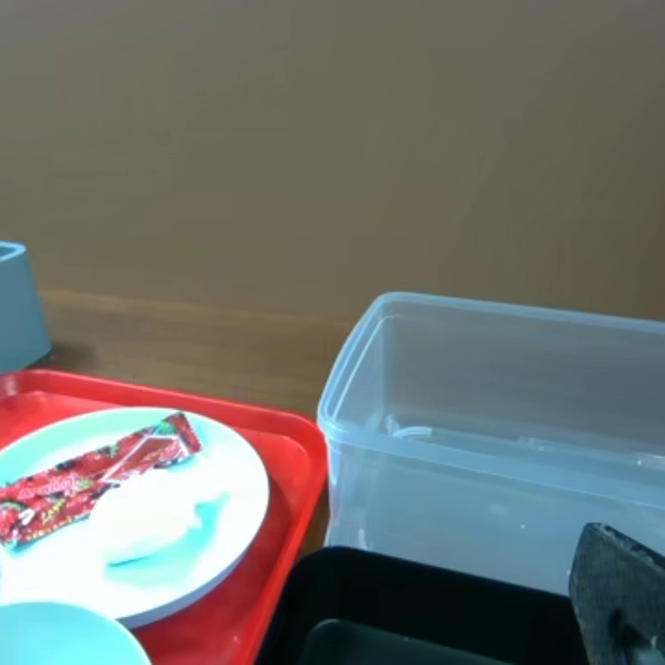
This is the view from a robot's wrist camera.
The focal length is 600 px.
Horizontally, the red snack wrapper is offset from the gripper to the left.
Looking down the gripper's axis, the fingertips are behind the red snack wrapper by 21.2 centimeters.
